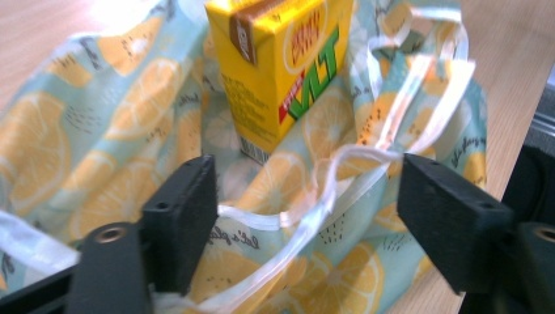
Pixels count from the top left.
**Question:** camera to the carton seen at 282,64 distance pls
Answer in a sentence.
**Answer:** The carton seen at 282,64 is at a depth of 13.2 cm.

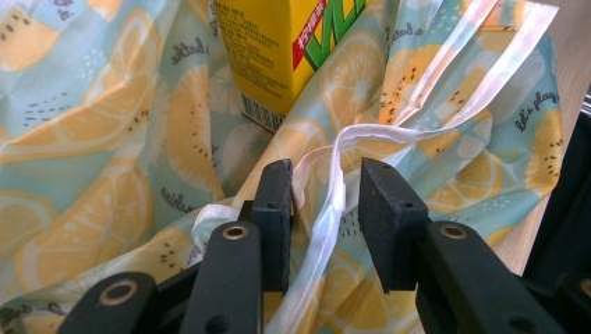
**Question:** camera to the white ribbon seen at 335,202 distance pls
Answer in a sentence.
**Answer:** The white ribbon seen at 335,202 is at a depth of 8.8 cm.

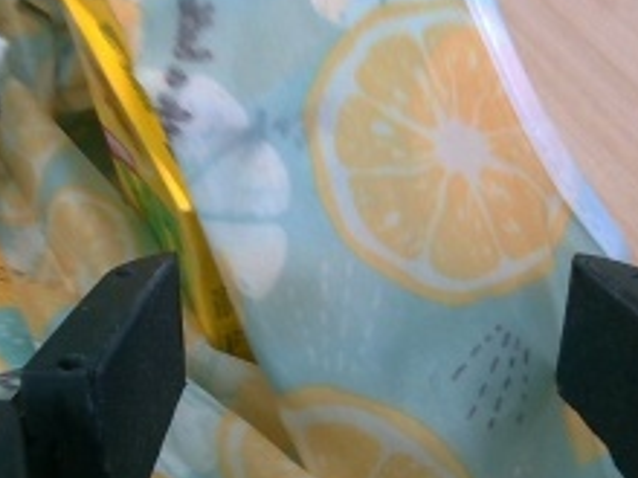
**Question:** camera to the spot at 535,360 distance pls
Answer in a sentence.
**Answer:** The spot at 535,360 is at a depth of 11.3 cm.

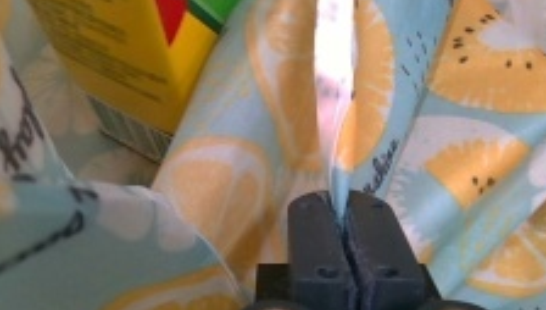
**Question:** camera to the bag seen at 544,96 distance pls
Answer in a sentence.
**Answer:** The bag seen at 544,96 is at a depth of 13.6 cm.

